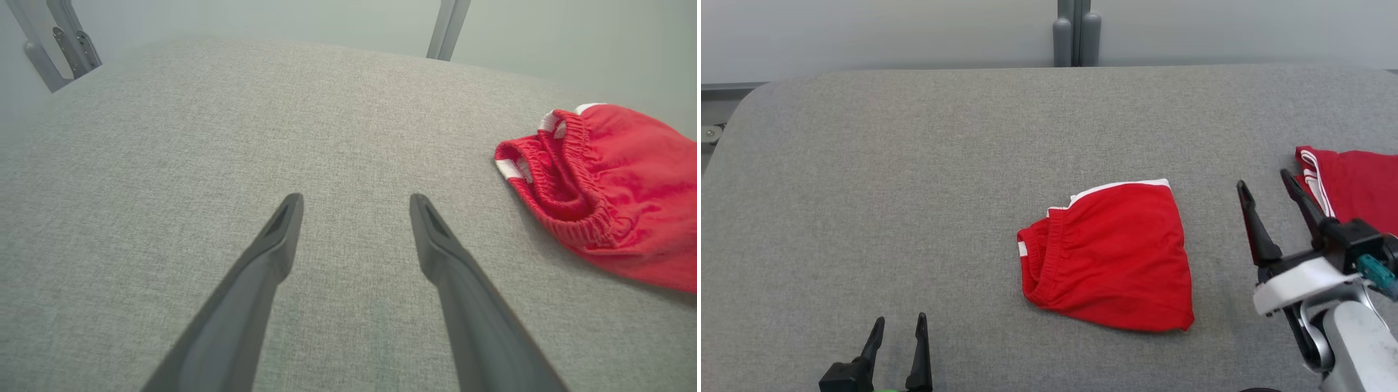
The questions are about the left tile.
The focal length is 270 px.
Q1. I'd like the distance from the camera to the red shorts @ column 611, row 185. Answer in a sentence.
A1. The red shorts @ column 611, row 185 appears at a camera distance of 18.9 cm.

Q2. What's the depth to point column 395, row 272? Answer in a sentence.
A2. The estimated depth of point column 395, row 272 from the camera is 15.9 cm.

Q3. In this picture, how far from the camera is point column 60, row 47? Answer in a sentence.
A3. In this image, the depth of point column 60, row 47 is roughly 67.9 cm.

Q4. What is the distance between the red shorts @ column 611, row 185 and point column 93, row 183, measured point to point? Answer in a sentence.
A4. distance from the red shorts @ column 611, row 185 to point column 93, row 183 is roughly 37.4 cm

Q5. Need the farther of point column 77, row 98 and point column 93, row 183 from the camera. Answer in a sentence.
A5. Given point column 77, row 98 and point column 93, row 183, the farther one from the lens is point column 77, row 98.

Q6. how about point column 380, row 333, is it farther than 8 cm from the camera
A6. yep

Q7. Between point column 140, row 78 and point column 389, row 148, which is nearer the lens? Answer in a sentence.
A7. Of point column 389, row 148 and point column 140, row 78, the camera is closer to point column 389, row 148.

